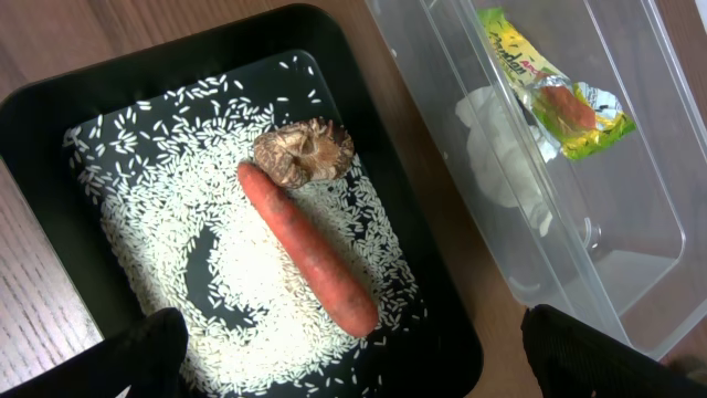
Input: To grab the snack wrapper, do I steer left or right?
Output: Right
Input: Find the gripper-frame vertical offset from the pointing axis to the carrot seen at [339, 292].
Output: 7.7 cm down
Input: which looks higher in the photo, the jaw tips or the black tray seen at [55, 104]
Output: The black tray seen at [55, 104]
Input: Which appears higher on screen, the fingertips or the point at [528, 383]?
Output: The fingertips
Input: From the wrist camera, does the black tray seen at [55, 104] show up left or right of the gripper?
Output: Left
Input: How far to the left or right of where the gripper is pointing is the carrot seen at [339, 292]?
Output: 0.9 cm to the left
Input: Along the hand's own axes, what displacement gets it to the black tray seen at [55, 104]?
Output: 15.9 cm to the left; 3.5 cm up; 12.1 cm forward
